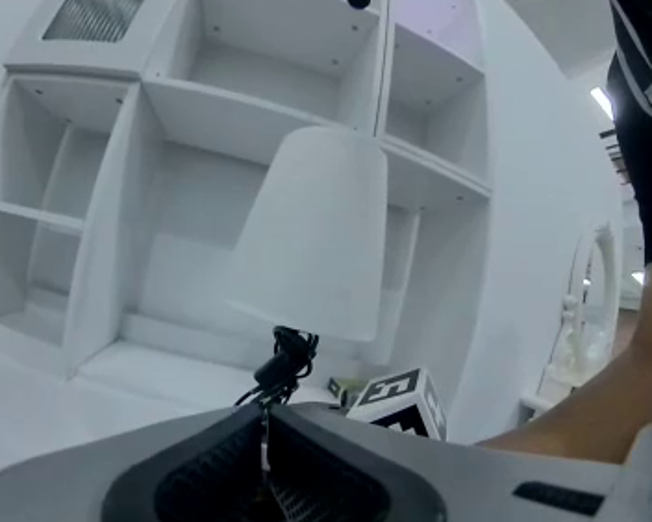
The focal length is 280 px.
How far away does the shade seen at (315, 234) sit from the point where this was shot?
0.215 m
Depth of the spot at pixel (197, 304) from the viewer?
0.587 m
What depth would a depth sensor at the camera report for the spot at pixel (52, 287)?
0.457 m
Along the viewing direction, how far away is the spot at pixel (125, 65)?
0.309 m
